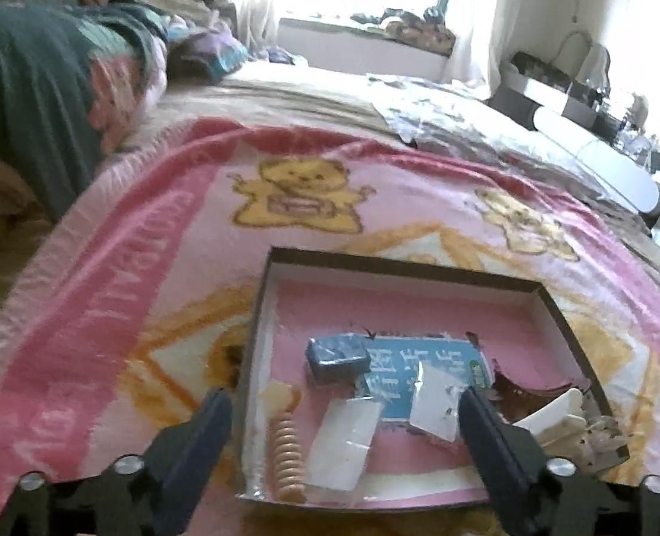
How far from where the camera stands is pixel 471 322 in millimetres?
349

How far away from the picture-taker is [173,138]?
536 millimetres

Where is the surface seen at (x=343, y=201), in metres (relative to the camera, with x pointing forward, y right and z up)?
(0.499, 0.018, 0.092)

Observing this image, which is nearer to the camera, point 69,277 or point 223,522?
point 223,522

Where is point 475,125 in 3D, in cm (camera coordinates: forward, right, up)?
(112.0, 48.8, 49.7)

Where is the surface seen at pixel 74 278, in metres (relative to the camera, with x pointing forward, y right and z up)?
(0.307, -0.260, -0.004)

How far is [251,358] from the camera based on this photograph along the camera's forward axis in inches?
9.58

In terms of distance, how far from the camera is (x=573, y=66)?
221.0cm

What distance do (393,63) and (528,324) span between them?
2660mm

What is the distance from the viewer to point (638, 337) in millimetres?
382

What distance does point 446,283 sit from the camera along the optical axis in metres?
0.362

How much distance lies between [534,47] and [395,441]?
3221mm

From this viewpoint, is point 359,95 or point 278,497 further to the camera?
point 359,95

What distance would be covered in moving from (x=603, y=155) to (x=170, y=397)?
2137 mm

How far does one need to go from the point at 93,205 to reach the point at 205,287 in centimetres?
18.9

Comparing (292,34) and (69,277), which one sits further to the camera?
(292,34)

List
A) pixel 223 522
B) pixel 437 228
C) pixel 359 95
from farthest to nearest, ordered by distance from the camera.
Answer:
pixel 359 95, pixel 437 228, pixel 223 522

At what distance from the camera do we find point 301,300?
1.090ft

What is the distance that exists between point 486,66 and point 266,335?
2.732 meters

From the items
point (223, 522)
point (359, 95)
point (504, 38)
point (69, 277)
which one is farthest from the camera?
point (504, 38)

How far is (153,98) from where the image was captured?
64.9 centimetres

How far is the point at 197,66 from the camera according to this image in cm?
97.3

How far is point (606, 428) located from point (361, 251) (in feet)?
1.008
